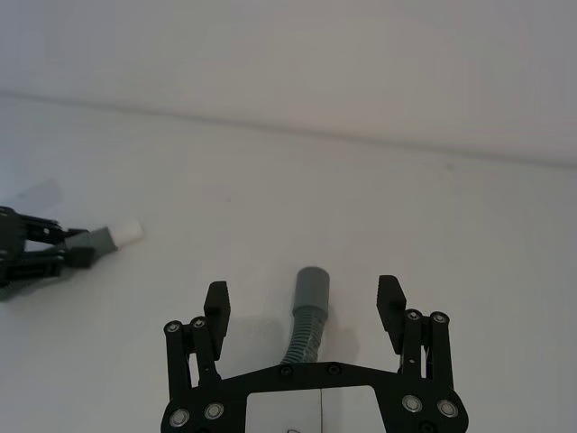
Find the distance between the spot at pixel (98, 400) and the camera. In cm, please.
Looks like 25.4 centimetres.
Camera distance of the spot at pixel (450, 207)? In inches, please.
About 16.1 inches from the camera.
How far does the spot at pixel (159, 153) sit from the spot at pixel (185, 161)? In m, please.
It comes to 0.041 metres.
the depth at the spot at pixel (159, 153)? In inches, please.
18.0 inches.
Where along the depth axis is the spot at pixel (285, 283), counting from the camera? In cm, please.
Approximately 32.9 centimetres.
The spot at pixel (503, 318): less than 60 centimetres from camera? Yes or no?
yes
